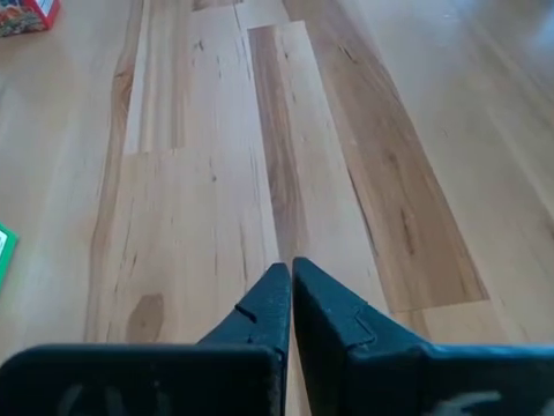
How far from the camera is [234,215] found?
7.78 inches

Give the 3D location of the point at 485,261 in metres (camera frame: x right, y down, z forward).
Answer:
(0.094, 0.024, 0.174)

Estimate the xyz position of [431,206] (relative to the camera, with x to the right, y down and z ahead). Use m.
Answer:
(0.077, -0.001, 0.192)

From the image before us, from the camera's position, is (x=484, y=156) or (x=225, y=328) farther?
(x=484, y=156)

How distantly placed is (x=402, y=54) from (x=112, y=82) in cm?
20.6

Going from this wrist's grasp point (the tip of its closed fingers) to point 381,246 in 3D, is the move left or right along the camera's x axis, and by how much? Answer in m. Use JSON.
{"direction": "right", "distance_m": 0.046}

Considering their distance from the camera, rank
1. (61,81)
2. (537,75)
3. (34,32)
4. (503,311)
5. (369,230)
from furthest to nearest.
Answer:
(34,32)
(61,81)
(537,75)
(369,230)
(503,311)

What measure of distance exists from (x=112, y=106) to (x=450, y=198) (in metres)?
0.220

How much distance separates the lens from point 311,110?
0.236 meters

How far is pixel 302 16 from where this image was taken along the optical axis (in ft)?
0.960

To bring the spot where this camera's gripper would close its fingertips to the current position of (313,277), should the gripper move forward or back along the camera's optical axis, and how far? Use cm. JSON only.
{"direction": "back", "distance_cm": 2.0}

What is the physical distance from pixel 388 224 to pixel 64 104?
0.234m

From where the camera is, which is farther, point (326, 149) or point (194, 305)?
point (326, 149)

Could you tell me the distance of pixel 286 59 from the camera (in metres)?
0.266

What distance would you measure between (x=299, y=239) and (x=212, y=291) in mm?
49

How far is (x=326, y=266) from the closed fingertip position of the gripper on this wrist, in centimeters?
7.2

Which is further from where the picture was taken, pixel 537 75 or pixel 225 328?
pixel 537 75

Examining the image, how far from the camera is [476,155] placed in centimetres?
20.8

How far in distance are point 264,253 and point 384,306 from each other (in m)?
0.060

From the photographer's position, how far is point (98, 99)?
25.8 centimetres

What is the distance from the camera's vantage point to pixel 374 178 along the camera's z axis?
0.204 metres

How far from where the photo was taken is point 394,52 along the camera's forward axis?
0.260 metres

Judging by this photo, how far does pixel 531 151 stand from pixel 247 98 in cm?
16.5

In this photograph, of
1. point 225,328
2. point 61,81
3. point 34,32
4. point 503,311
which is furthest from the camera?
point 34,32

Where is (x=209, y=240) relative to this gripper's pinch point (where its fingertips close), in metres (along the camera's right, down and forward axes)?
(-0.039, -0.002, 0.081)

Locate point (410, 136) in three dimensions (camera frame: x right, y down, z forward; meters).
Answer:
(0.075, -0.040, 0.218)

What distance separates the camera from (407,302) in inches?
6.56
